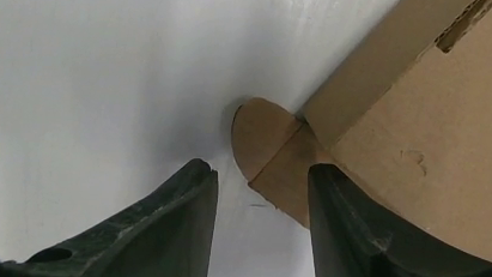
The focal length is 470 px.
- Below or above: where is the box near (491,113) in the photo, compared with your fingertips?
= above
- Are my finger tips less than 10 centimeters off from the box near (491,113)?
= yes
